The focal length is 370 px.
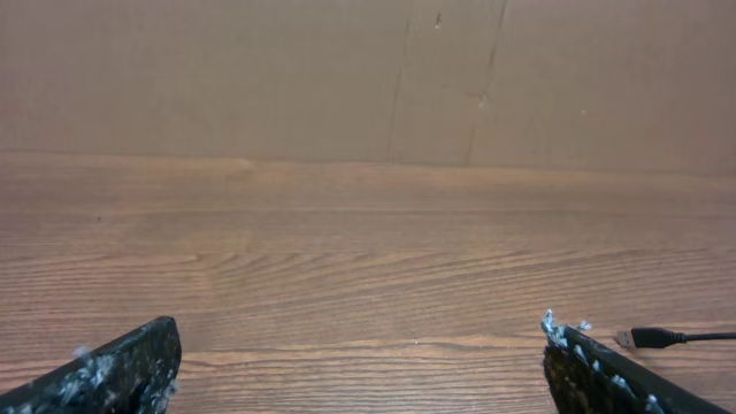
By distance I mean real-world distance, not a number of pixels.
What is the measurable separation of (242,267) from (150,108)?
0.332 meters

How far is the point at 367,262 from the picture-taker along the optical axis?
398 millimetres

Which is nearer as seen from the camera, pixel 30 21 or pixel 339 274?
pixel 339 274

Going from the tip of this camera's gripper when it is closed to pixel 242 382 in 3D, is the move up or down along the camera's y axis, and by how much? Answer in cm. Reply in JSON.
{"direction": "down", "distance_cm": 9.1}

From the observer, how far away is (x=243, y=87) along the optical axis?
1.808ft

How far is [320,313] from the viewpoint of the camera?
1.080ft

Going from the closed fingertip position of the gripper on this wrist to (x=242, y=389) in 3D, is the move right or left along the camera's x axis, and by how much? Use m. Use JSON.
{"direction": "left", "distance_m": 0.088}

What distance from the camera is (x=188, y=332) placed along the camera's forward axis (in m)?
0.297

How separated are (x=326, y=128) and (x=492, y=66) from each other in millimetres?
284

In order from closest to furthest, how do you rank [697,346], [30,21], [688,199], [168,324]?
1. [168,324]
2. [697,346]
3. [30,21]
4. [688,199]

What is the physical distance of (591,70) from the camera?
2.043ft

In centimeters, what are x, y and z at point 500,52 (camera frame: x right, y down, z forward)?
(20.7, -24.5, 58.5)

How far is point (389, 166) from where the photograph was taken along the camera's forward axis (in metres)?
0.631

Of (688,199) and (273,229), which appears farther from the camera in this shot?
(688,199)

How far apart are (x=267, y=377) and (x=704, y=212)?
27.71 inches

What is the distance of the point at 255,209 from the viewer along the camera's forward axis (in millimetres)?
468

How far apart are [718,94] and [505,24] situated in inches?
17.91

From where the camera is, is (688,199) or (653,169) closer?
(688,199)

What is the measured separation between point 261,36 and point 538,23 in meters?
0.418

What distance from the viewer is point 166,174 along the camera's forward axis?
0.528 m

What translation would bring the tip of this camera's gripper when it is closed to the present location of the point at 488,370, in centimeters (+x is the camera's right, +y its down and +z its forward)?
(9.5, 9.5, 19.9)

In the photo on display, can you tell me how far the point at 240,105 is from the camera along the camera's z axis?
562 mm

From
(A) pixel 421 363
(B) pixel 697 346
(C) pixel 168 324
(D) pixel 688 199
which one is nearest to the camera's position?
(C) pixel 168 324

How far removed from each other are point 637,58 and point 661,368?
0.538 metres

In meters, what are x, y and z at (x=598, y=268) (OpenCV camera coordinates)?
(0.267, 0.071, 0.432)

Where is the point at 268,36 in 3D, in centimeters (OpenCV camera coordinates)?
(-14.2, -24.2, 52.4)

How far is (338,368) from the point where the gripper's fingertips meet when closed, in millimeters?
209
